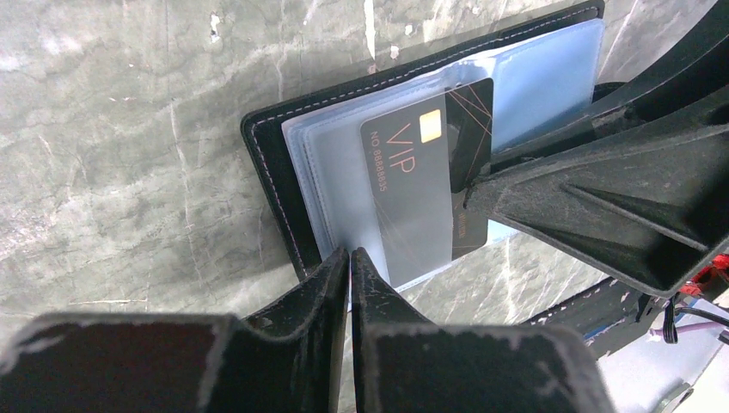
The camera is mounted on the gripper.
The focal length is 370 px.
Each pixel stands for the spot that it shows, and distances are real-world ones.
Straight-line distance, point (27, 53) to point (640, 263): 20 cm.
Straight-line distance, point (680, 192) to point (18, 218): 21 cm.
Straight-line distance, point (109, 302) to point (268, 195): 7 cm.
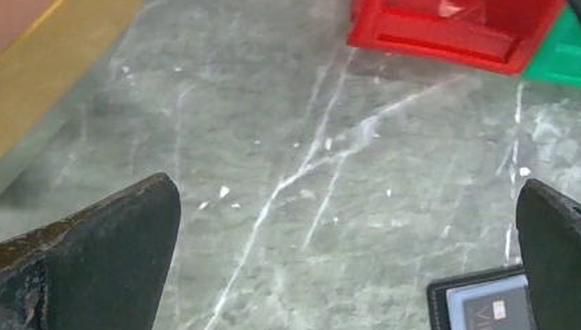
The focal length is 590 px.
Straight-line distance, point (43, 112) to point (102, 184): 10 cm.
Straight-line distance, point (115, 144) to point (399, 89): 17 cm.
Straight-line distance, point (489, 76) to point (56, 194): 28 cm.
